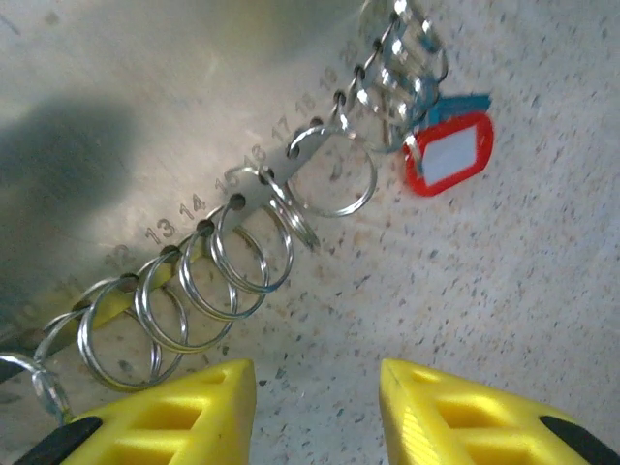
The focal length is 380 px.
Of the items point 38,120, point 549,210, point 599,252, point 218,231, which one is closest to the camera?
point 38,120

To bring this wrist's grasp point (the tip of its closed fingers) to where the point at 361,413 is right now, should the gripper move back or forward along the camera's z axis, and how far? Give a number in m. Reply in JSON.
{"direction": "forward", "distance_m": 0.039}

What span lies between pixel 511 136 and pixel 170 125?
5.18 inches

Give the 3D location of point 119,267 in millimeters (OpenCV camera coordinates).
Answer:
(-40, 7, 79)

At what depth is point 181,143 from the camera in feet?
0.27

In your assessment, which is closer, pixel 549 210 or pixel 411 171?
pixel 411 171

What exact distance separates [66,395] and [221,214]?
1.95 inches

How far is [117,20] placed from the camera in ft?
0.23

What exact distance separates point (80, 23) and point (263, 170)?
0.04m

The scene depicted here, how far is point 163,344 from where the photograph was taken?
8.5 cm

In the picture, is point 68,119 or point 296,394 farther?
point 296,394

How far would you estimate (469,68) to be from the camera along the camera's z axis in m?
0.13

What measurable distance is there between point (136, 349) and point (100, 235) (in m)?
0.03

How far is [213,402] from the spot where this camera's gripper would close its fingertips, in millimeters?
31

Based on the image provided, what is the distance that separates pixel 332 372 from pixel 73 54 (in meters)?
0.10

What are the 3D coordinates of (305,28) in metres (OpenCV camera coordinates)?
(-0.001, -0.051, 0.092)

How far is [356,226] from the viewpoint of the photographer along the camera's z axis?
0.374 feet

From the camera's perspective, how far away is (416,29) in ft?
0.36

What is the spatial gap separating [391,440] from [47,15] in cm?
10.4

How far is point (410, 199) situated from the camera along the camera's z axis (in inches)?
4.91

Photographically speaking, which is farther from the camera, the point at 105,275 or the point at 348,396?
the point at 348,396

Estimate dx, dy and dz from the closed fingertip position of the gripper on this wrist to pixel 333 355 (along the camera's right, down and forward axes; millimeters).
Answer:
(6, 3, 26)

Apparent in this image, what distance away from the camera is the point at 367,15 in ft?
0.33

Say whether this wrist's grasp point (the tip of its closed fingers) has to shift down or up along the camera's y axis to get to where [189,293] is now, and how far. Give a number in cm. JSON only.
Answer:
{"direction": "up", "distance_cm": 2.2}

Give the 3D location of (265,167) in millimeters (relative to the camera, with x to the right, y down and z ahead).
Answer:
(-11, -17, 93)

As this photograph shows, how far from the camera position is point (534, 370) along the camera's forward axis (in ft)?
0.67

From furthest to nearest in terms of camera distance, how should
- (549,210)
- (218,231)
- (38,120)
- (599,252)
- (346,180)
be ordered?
1. (599,252)
2. (549,210)
3. (346,180)
4. (218,231)
5. (38,120)
